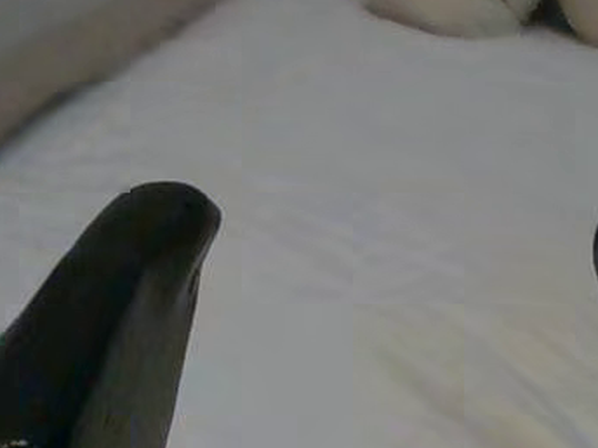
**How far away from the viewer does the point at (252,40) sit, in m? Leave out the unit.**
0.858

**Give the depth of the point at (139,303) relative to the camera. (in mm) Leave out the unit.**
76

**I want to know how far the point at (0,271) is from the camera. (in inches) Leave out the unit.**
17.7

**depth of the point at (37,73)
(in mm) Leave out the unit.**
579

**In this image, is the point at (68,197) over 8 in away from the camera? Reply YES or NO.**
YES

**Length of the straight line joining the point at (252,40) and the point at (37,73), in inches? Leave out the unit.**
13.2

